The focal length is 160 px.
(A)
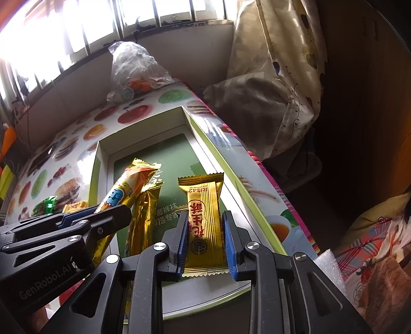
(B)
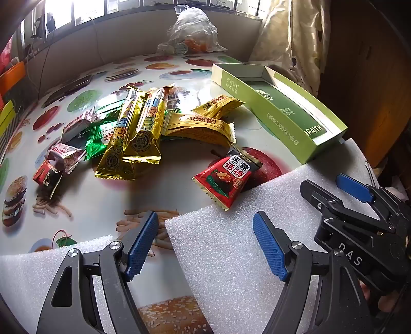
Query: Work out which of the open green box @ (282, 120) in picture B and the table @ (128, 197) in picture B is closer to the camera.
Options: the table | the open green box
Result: the table
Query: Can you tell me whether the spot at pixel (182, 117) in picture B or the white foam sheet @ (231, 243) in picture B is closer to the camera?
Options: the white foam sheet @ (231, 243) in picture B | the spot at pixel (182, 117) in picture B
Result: the white foam sheet @ (231, 243) in picture B
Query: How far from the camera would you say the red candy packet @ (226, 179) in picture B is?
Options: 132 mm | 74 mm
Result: 132 mm
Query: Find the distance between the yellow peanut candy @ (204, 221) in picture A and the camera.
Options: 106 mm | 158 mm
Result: 106 mm
